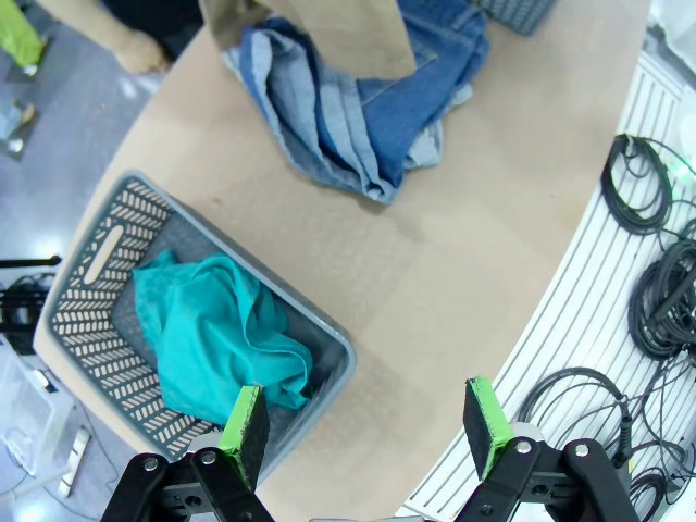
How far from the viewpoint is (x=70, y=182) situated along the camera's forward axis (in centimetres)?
144.3

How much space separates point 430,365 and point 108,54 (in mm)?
1951

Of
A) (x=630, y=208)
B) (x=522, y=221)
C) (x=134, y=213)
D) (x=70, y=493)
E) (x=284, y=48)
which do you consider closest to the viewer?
(x=284, y=48)

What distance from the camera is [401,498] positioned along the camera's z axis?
445mm

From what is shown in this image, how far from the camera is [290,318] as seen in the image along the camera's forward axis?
0.460 meters

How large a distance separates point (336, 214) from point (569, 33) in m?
0.449

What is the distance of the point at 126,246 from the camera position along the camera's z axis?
1.398ft

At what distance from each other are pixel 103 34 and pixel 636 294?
1039 mm

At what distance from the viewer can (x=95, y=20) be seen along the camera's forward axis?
1.563ft

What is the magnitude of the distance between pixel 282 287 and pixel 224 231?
0.165 meters

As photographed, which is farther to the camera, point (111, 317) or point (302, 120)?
point (111, 317)

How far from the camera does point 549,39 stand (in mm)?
454

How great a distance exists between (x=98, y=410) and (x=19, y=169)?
179.8 cm

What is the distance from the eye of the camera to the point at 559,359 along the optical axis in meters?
0.574

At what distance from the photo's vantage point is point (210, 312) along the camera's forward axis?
14.95 inches

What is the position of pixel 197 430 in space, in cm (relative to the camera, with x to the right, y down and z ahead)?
(-17.9, 20.0, 41.8)

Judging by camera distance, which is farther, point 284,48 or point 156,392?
point 156,392

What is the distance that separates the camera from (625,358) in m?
0.567

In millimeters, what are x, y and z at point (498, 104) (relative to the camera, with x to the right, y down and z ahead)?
(195, -203, 456)

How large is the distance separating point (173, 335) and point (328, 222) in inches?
8.62

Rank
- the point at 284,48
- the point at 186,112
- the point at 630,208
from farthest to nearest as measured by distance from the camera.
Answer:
the point at 630,208 > the point at 186,112 > the point at 284,48

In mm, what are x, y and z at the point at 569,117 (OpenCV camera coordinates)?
(299, -195, 449)

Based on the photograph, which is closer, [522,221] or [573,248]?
[522,221]
